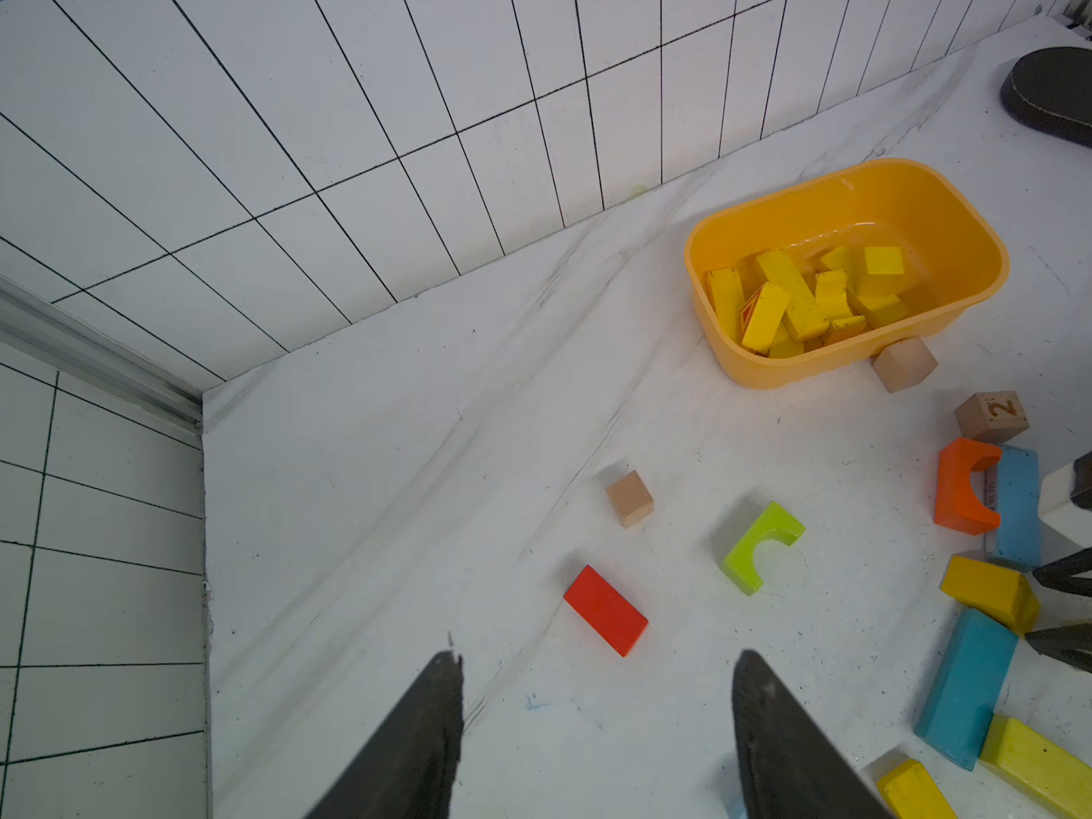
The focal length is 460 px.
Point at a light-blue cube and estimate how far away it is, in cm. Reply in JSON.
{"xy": [952, 723], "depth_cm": 29.3}
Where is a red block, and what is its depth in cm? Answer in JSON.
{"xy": [596, 601], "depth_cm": 33.4}
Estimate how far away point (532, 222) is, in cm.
52.7
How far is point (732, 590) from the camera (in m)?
0.35
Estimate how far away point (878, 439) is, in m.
0.39
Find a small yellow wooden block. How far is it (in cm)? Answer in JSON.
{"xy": [1061, 780], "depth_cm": 26.5}
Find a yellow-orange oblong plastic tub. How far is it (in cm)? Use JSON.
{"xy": [888, 200], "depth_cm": 45.1}
